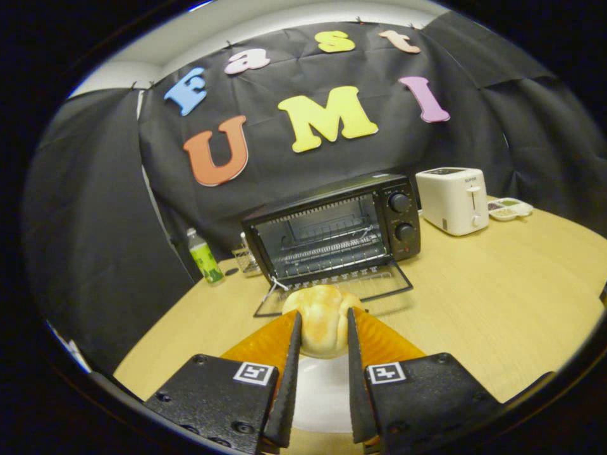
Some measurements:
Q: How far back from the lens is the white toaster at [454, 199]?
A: approx. 362 mm
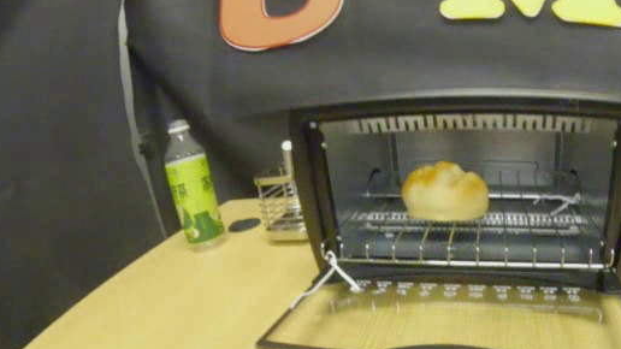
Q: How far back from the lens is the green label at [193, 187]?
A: approx. 535 mm
